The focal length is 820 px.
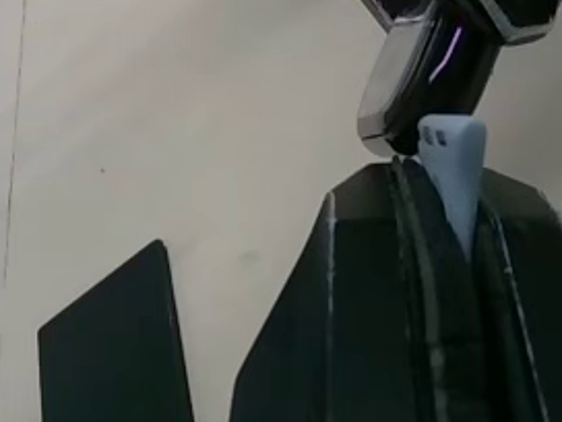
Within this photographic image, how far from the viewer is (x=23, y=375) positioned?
0.896ft

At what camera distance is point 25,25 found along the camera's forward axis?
1.241 feet

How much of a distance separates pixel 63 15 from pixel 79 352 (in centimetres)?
16.7

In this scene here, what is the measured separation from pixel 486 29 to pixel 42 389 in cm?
21.6

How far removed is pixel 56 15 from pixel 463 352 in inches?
13.15

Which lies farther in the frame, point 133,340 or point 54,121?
point 54,121

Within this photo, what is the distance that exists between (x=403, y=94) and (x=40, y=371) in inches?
8.22

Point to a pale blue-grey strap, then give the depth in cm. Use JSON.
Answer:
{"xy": [455, 160], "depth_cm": 7.4}

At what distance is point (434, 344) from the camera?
64 mm

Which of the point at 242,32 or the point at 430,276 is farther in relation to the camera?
the point at 242,32

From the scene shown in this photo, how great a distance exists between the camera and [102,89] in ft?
1.024

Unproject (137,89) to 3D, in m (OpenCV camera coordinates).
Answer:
(-0.051, -0.044, 0.296)

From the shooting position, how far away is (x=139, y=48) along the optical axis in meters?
0.307

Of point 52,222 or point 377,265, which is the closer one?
point 377,265

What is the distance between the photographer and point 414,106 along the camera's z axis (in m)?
0.088

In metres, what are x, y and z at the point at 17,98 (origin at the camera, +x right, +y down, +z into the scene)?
(-0.111, -0.048, 0.355)

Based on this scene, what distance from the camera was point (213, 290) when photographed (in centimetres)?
23.0

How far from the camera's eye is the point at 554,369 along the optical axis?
0.060 metres
